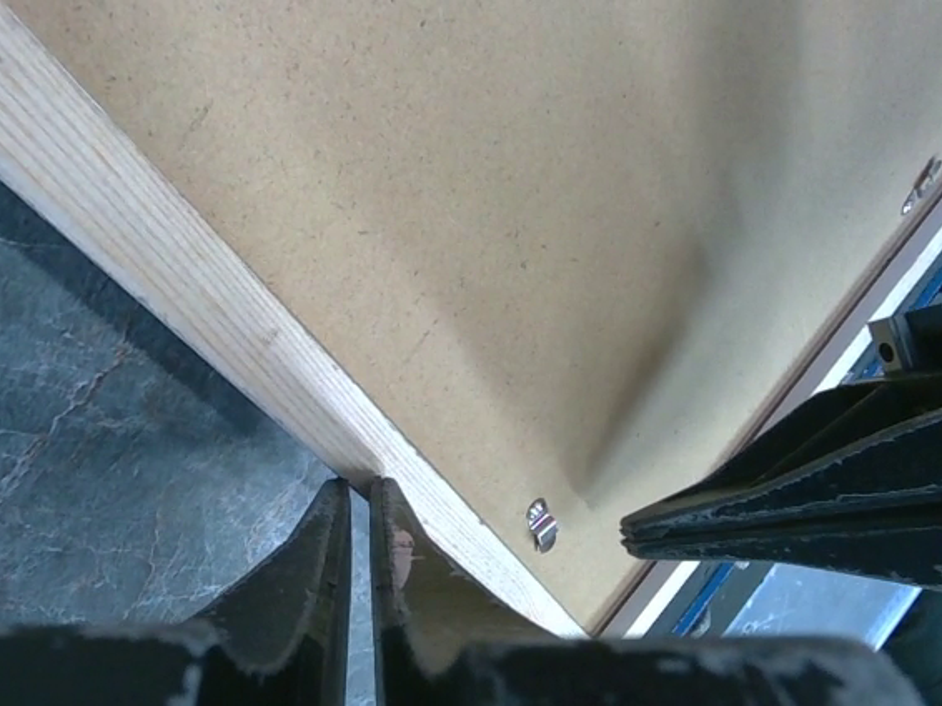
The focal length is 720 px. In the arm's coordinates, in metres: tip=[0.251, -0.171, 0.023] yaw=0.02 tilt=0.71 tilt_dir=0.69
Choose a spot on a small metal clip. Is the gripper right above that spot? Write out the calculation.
Small metal clip: pixel (540, 520)
Spot straight below the gripper: (320, 460)
Gap right in the image ~ 0.070 m
Gap up in the image ~ -0.042 m
Image right, in the arm's axes = (cos(yaw), sin(yaw)) = (cos(0.02), sin(0.02)) = (1.000, 0.020)
Image up, in the arm's axes = (-sin(yaw), cos(yaw)) = (-0.020, 1.000)
Move = gap right * image right + gap up * image up = 0.070 * (1.000, 0.020) + (-0.042) * (-0.020, 1.000) = (0.071, -0.041) m
New position = tip + move = (0.251, -0.171) + (0.071, -0.041) = (0.322, -0.212) m
Distance to move = sqrt(0.071**2 + (-0.041)**2) = 0.082 m
Lined up (within 0.02 m)? 0.082 >= 0.02, so no
